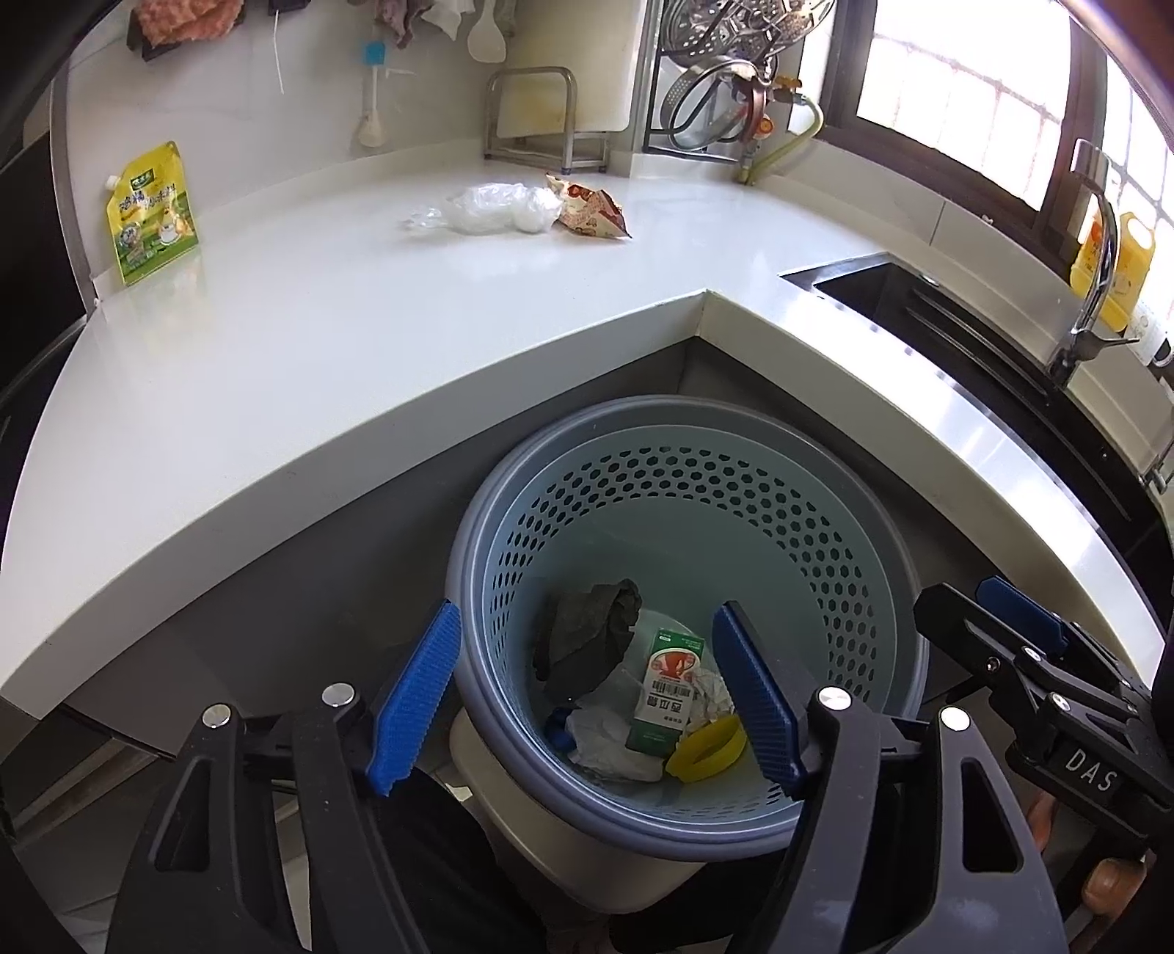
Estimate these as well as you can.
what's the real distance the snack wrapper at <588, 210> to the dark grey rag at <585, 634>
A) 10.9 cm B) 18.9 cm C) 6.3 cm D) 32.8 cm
D
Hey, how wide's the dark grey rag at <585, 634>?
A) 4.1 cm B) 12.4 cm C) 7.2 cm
C
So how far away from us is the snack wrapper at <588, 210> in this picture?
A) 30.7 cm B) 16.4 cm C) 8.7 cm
A
